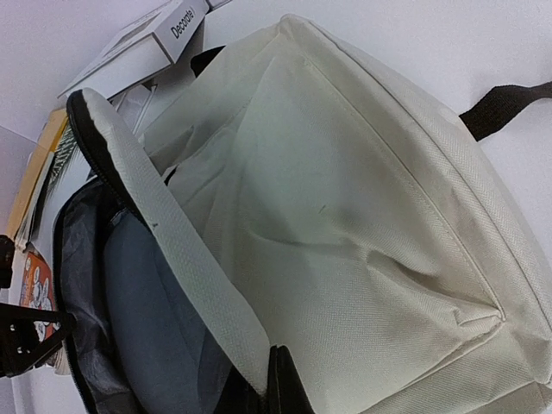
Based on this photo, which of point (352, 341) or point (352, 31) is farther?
point (352, 31)

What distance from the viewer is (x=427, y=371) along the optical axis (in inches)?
5.49

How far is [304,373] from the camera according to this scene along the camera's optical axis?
171 millimetres

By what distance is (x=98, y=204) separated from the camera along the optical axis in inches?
11.00

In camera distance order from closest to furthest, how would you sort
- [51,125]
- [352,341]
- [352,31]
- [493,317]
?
[493,317] < [352,341] < [352,31] < [51,125]

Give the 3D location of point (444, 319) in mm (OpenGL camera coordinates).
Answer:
(100, -64, -141)

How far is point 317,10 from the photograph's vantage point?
10.75 inches

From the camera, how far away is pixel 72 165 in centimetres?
33.9

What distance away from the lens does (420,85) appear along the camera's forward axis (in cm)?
20.1

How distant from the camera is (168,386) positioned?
0.20 m

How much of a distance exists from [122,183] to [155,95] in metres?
0.30

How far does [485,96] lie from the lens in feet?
0.56

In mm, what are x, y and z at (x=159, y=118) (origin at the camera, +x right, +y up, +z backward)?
(-115, 93, -287)

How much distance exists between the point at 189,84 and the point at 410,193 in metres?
0.28

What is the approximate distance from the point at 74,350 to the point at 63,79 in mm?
529

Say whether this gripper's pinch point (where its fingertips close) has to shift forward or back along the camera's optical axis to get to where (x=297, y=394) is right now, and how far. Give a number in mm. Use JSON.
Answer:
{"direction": "back", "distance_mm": 30}

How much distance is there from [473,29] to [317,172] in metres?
0.20

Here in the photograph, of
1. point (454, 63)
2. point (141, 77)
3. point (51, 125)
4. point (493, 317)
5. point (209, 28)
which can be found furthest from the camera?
point (51, 125)

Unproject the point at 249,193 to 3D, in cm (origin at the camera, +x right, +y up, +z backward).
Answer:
(-1.5, 1.1, -22.8)

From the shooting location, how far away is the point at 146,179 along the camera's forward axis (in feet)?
0.34

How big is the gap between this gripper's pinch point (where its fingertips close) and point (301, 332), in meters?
0.10

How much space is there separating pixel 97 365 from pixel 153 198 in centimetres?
22.3

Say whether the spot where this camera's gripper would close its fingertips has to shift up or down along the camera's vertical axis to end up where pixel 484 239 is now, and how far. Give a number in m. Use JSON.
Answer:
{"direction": "up", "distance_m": 0.035}

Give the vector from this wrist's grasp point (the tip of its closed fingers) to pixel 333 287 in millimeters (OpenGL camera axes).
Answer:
(38, 0, -88)

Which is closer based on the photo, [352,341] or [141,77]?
[352,341]

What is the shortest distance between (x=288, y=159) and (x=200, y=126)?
103mm
